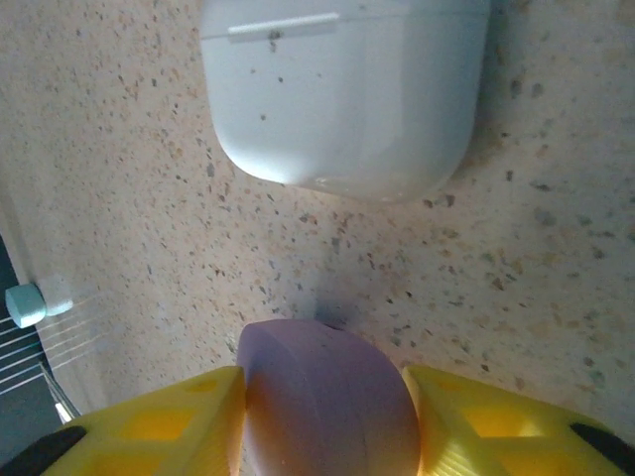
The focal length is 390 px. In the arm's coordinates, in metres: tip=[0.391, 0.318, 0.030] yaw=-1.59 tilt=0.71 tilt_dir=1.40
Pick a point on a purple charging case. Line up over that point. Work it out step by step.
Purple charging case: at (327, 427)
Where the gripper would land: (324, 386)
Gap right in the picture ≈ 0.012 m
Gap up in the picture ≈ 0.006 m (as if seen from straight overhead; perspective puts the point's pixel below the landing spot)
Picture right, in the arm's axes = (cos(yaw), sin(yaw)) = (cos(-1.59), sin(-1.59)) = (-0.019, -1.000)
Picture up, in the arm's axes = (-sin(yaw), cos(yaw)) = (1.000, -0.019)
Move = gap right · picture right + gap up · picture up = 0.012 · (-0.019, -1.000) + 0.006 · (1.000, -0.019) = (0.006, -0.012) m
Target = tip + move = (0.391, 0.318) + (0.006, -0.012) = (0.397, 0.306) m
Distance to move = √(0.006² + (-0.012)²) = 0.013 m
Lined up to begin with (within 0.02 m)? 0.013 < 0.02, so yes
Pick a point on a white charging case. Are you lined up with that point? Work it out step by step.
White charging case: at (342, 89)
Where the gripper would land: (324, 386)
Gap right in the picture ≈ 0.009 m
Gap up in the picture ≈ 0.066 m
Picture right, in the arm's axes = (cos(yaw), sin(yaw)) = (cos(-1.59), sin(-1.59)) = (-0.019, -1.000)
Picture up, in the arm's axes = (-sin(yaw), cos(yaw)) = (1.000, -0.019)
Move = gap right · picture right + gap up · picture up = 0.009 · (-0.019, -1.000) + 0.066 · (1.000, -0.019) = (0.066, -0.010) m
Target = tip + move = (0.391, 0.318) + (0.066, -0.010) = (0.457, 0.308) m
Distance to move = √(0.066² + (-0.010)²) = 0.067 m
Lined up (within 0.02 m)? 0.067 ≥ 0.02, so no
